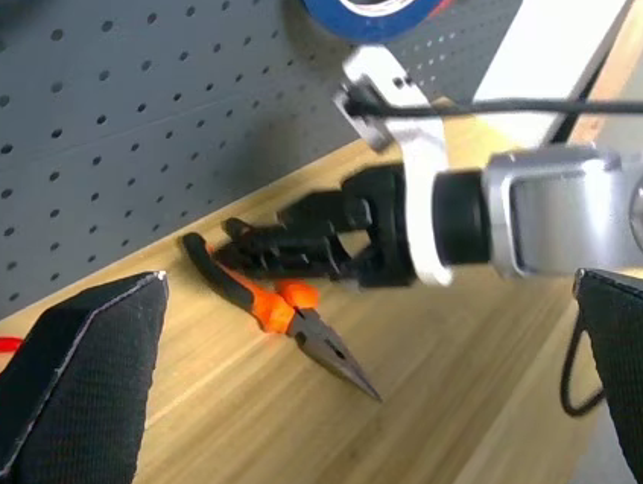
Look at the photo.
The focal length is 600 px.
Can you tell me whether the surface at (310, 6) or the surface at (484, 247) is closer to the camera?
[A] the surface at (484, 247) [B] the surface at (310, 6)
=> A
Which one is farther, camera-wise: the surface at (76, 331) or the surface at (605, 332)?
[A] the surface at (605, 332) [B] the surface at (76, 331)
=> A
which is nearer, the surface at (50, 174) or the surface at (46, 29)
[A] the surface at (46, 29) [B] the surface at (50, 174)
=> A
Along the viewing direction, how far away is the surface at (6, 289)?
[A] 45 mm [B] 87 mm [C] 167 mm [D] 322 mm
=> D
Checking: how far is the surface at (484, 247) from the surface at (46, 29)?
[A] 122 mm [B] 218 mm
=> B
